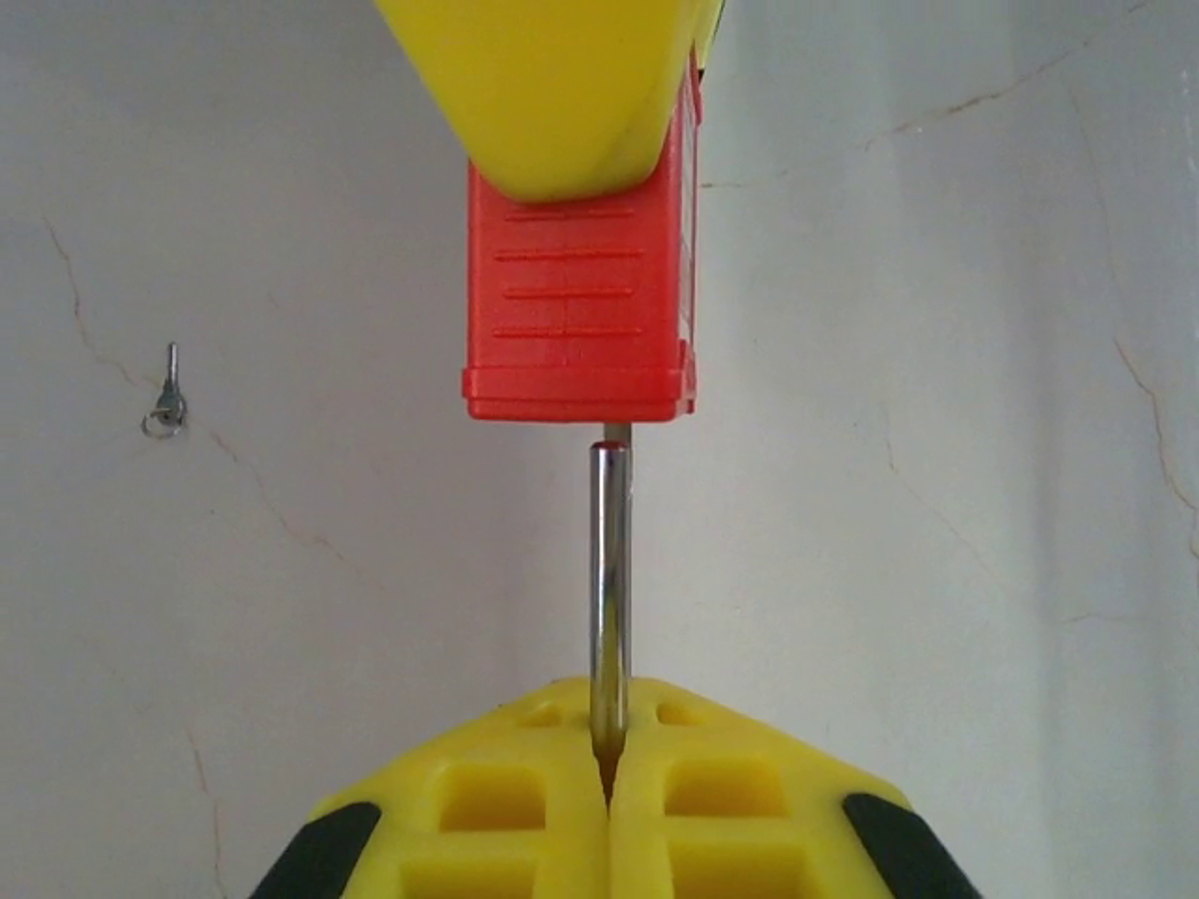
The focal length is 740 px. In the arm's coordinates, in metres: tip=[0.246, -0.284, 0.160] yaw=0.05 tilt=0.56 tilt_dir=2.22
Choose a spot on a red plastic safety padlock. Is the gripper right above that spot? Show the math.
Red plastic safety padlock: pixel (581, 281)
Going straight down, the gripper lands at: (766, 563)
Offset right in the image ≈ 0.007 m, ignoring height (the point only appears left of the landing spot because of the viewpoint)
Offset up in the image ≈ 0.049 m
Image right, in the arm's axes = (cos(yaw), sin(yaw)) = (cos(0.05), sin(0.05)) = (0.999, 0.050)
Image up, in the arm's axes = (-sin(yaw), cos(yaw)) = (-0.050, 0.999)
Move = offset right × image right + offset up × image up = 0.007 × (0.999, 0.050) + 0.049 × (-0.050, 0.999) = (0.005, 0.049) m
Target = tip + move = (0.246, -0.284) + (0.005, 0.049) = (0.251, -0.235) m
Length of the move = √(0.005² + 0.049²) = 0.049 m
Lined up (within 0.02 m)? 0.049 ≥ 0.02, so no
